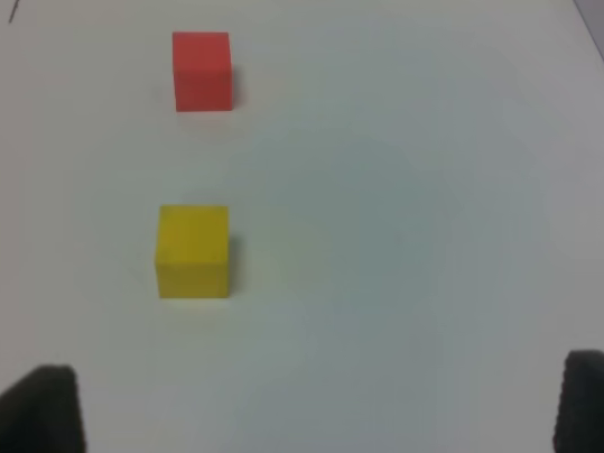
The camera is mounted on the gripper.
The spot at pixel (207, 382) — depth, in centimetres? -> Depth: 37.4 centimetres.
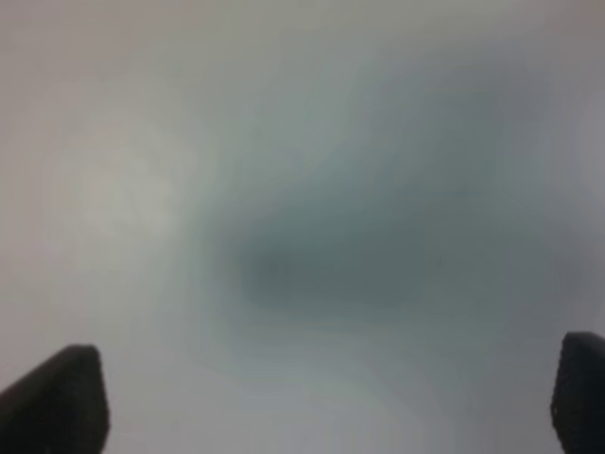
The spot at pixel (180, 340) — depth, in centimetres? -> Depth: 23.2 centimetres.
